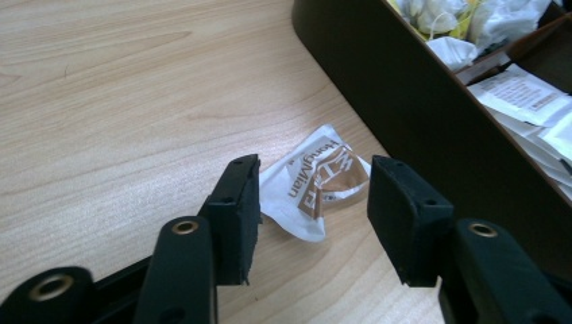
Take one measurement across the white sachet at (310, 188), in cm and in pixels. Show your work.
Real size ~ 5.1 cm
Endpoints: (276, 222), (351, 149)
Size in the image = sqrt((351 - 276)**2 + (222 - 149)**2) = 105 px
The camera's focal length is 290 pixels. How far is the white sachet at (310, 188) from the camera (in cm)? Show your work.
Depth = focal length * real size / size in the image = 290 * 5.1 / 105 = 14.1 cm
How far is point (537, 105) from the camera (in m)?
0.17
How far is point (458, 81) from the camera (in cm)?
11.8
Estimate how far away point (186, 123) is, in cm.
15.7
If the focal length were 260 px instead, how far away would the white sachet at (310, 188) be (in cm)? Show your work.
Depth = focal length * real size / size in the image = 260 * 5.1 / 105 = 12.6 cm
